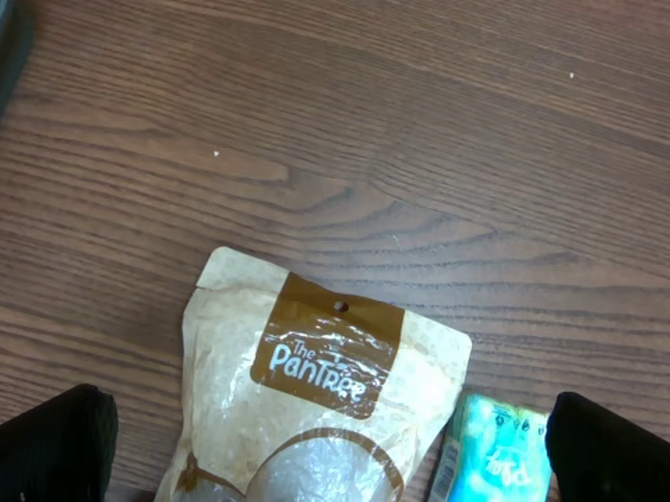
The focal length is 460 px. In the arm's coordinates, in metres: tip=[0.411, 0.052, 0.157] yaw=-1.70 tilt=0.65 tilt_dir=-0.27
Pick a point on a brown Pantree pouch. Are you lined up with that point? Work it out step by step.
Brown Pantree pouch: pixel (324, 371)
Where the gripper would land if lowered straight down: (298, 368)
Error right in the picture ≈ 0.014 m
Error up in the picture ≈ -0.002 m
Picture right, in the arm's axes = (cos(yaw), sin(yaw)) = (cos(-1.70), sin(-1.70)) = (-0.129, -0.992)
Picture up, in the arm's axes = (-sin(yaw), cos(yaw)) = (0.992, -0.129)
Move = error right × picture right + error up × picture up = 0.014 × (-0.129, -0.992) + (-0.002) × (0.992, -0.129) = (-0.004, -0.014) m
Goal = tip + move = (0.411, 0.052) + (-0.004, -0.014) = (0.407, 0.038) m
Length of the move = √((-0.004)² + (-0.014)²) = 0.015 m
Lined up (within 0.02 m)? 0.015 < 0.02, so yes
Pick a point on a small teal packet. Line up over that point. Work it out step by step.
Small teal packet: pixel (496, 469)
Where the gripper would land if lowered straight down: (298, 368)
Error right in the picture ≈ 0.102 m
Error up in the picture ≈ -0.050 m
Picture right, in the arm's axes = (cos(yaw), sin(yaw)) = (cos(-1.70), sin(-1.70)) = (-0.129, -0.992)
Picture up, in the arm's axes = (-sin(yaw), cos(yaw)) = (0.992, -0.129)
Move = error right × picture right + error up × picture up = 0.102 × (-0.129, -0.992) + (-0.050) × (0.992, -0.129) = (-0.063, -0.095) m
Goal = tip + move = (0.411, 0.052) + (-0.063, -0.095) = (0.348, -0.043) m
Length of the move = √((-0.063)² + (-0.095)²) = 0.114 m
Lined up to begin with (within 0.02 m)? 0.114 ≥ 0.02, so no
